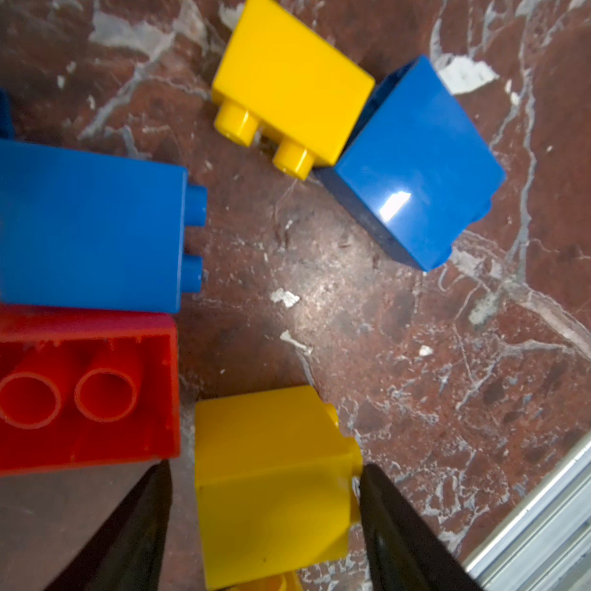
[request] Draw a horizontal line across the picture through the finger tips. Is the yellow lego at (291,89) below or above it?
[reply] above
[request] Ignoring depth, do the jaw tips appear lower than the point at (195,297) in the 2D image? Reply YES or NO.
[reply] YES
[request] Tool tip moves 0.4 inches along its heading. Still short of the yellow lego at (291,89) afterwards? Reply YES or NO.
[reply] YES
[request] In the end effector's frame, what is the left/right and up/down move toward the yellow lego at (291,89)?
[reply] right: 0.3 inches, up: 3.6 inches
